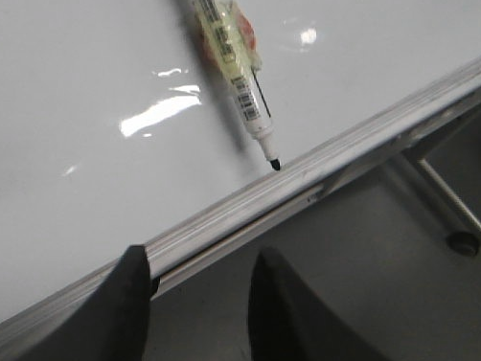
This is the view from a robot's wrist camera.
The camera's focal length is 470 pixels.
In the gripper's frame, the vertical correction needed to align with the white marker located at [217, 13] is 5.2 centimeters up.
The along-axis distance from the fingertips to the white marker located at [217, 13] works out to 13.5 centimeters.
